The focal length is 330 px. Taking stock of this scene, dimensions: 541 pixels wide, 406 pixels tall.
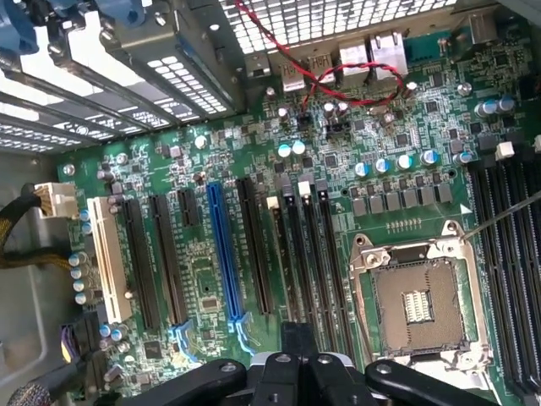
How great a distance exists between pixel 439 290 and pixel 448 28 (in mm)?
157

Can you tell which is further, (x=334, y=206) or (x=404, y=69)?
(x=334, y=206)

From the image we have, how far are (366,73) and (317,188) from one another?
7.1 centimetres

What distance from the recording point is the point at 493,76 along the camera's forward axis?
202 mm

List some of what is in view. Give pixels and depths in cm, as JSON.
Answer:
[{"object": "empty processor socket", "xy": [418, 304], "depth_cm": 21.1}]

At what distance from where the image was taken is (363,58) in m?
0.18

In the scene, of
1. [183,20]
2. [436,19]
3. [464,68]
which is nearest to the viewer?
[183,20]

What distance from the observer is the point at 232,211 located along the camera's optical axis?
0.741 feet

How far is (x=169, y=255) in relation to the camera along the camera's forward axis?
0.23 metres

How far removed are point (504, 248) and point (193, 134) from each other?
0.693ft

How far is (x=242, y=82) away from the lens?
211 mm

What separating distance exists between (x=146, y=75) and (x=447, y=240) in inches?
7.51

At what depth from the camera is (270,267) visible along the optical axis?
22.3 cm

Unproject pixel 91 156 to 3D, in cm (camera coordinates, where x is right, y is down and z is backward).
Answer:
(-12.8, -3.6, -23.8)

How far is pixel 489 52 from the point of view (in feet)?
0.66

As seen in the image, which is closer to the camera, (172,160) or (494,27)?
(494,27)

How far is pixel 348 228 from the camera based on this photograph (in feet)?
0.71

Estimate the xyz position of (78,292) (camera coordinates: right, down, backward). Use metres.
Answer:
(-0.142, 0.063, -0.244)
